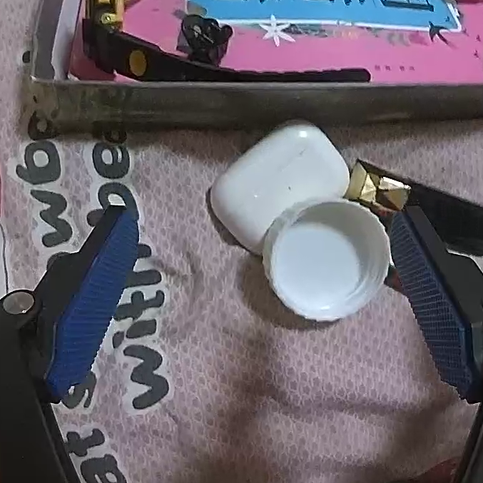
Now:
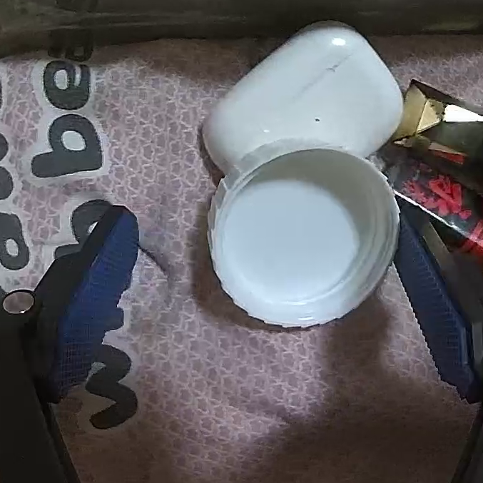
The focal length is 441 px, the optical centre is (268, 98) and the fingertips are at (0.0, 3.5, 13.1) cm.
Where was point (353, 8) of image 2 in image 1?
[314, 110]
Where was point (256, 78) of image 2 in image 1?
[246, 160]
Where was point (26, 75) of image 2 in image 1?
[78, 152]
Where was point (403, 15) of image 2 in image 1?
[351, 113]
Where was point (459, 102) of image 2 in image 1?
[391, 174]
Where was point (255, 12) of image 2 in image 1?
[245, 114]
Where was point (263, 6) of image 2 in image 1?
[251, 110]
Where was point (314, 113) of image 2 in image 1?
[287, 183]
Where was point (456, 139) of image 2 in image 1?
[388, 201]
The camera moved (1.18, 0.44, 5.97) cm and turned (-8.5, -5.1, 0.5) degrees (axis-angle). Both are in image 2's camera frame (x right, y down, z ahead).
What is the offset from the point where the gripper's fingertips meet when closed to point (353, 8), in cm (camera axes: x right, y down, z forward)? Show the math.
In image 1: (314, 110)
Lens distortion: too large to triangulate
Depth: about 13.0 cm
Right of the camera = (x - centre x) * depth / focal length = (353 - 268) * 13.0 / 441 = 2.5 cm
Down from the camera = (y - centre y) * depth / focal length = (8 - 98) * 13.0 / 441 = -2.7 cm
Offset = (right, down, depth) - fingertips = (2.5, -2.7, 13.0) - (0.0, 3.5, 13.1) = (2.5, -6.2, -0.1) cm
Would the fingertips close on that exact spot? no
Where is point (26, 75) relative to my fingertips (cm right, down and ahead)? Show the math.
In image 1: (78, 152)
Lens distortion: too large to triangulate
Depth: about 12.6 cm
Right of the camera: about -7.8 cm
Down from the camera: about -0.7 cm
Offset = (right, down, depth) - fingertips = (-7.8, -0.7, 12.6) - (0.0, 3.5, 13.1) = (-7.8, -4.2, -0.5) cm
Would the fingertips close on that exact spot? no
